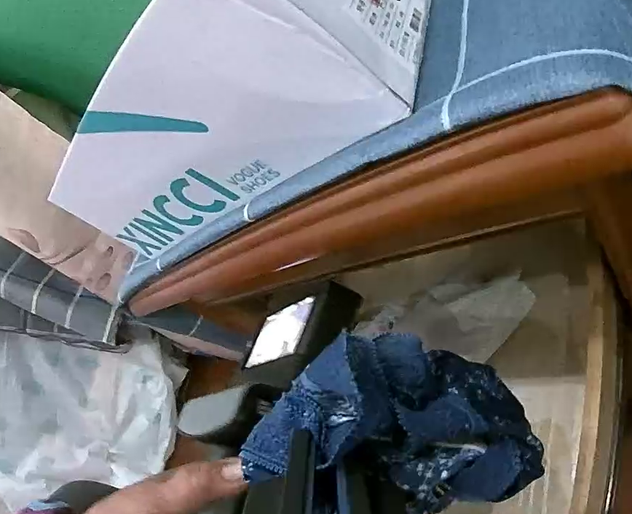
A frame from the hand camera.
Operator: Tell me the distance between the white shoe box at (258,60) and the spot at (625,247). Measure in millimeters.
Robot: 200 mm.
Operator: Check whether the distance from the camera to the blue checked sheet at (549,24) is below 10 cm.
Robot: No.
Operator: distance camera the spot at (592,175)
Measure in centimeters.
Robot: 13 cm.
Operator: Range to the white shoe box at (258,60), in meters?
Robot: 0.17 m.
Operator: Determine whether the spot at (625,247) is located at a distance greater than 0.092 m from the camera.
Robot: Yes.
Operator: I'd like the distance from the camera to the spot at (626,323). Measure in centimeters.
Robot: 25 cm.
